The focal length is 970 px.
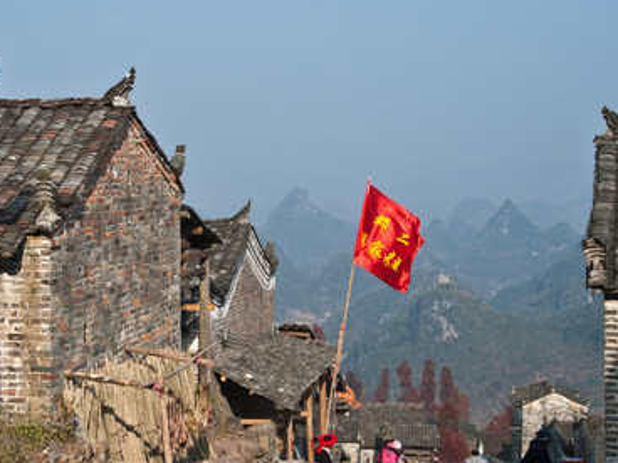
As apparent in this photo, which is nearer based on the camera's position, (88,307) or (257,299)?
(88,307)

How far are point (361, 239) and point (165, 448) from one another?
7.33 metres

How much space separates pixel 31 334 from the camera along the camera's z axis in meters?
11.9

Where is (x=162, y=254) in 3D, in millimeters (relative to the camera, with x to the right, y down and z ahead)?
(-2419, 376, 15816)

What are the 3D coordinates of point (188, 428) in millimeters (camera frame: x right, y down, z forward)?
(-1721, 2824, 13835)

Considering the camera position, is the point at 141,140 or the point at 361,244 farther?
the point at 361,244

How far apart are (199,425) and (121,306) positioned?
6.89 feet

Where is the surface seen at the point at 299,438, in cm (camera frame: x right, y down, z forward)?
(-26, 524, 2475)

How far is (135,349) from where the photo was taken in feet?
45.8

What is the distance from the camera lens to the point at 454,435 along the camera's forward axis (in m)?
66.5

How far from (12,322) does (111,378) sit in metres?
1.45

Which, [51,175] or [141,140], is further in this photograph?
[141,140]

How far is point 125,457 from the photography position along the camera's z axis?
1223cm

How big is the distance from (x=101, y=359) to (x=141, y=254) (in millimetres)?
2132

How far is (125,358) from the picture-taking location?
14251 mm

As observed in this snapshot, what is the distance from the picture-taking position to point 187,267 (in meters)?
18.2

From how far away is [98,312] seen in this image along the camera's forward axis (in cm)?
1329

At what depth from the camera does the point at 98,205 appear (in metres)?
13.2

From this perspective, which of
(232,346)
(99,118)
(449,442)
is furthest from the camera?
(449,442)

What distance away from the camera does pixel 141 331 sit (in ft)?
49.3

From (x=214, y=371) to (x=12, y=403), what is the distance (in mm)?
7749

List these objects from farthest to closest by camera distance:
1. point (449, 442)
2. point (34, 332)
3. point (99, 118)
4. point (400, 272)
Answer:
point (449, 442) > point (400, 272) > point (99, 118) > point (34, 332)

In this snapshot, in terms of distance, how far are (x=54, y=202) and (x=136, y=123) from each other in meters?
3.12
